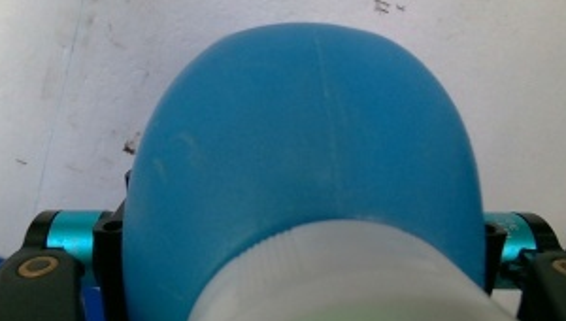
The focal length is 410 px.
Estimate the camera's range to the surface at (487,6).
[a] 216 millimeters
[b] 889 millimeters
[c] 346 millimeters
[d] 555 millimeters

a

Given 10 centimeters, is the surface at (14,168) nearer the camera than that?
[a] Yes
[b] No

b

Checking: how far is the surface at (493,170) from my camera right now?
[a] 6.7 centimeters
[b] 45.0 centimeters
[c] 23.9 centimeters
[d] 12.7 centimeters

c

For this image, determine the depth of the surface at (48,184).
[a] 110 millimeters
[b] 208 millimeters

b

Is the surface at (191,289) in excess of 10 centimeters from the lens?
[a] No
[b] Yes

a

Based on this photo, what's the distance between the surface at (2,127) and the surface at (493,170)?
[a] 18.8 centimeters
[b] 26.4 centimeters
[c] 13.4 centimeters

b

